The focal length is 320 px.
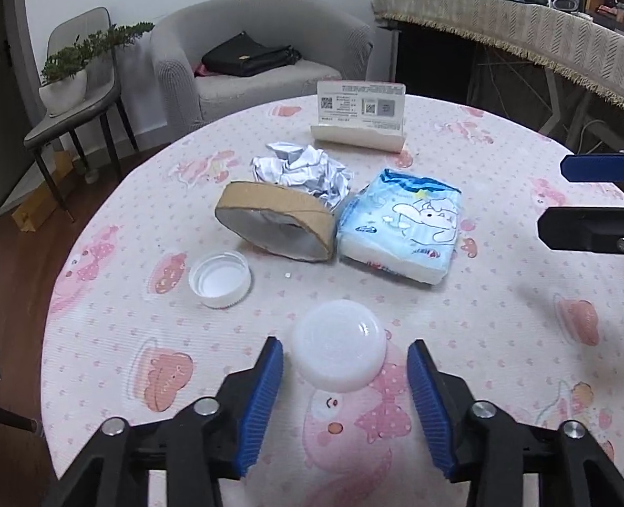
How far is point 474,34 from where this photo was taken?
31.63 inches

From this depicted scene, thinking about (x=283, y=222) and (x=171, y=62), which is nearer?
(x=283, y=222)

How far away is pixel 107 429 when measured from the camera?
6.3 centimetres

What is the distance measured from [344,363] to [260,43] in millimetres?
1399

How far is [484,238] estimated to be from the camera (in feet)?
0.571

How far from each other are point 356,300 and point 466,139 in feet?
0.697

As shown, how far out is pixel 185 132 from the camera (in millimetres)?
885

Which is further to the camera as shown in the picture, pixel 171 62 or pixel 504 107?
pixel 504 107

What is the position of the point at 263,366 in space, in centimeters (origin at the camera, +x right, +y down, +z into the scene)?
(-1.6, 3.7, 10.1)

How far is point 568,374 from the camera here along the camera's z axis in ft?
0.357

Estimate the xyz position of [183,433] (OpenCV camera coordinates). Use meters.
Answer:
(-0.032, 0.043, 0.065)

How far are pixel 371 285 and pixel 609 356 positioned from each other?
0.140m

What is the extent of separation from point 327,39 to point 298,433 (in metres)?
1.180

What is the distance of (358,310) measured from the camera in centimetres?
14.1

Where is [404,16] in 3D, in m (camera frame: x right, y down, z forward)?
(0.384, -1.072, 1.121)

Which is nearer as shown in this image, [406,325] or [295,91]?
[406,325]

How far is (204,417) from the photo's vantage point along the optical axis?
0.072 metres

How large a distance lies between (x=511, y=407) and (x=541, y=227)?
0.077 m

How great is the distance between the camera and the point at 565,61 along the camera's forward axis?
526mm

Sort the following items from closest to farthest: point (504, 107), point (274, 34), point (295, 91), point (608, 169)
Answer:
point (608, 169) < point (295, 91) < point (274, 34) < point (504, 107)

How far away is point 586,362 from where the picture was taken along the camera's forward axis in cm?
11.0

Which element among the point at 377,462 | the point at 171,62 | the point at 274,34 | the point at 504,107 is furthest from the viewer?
the point at 504,107

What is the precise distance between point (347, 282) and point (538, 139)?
0.970 ft
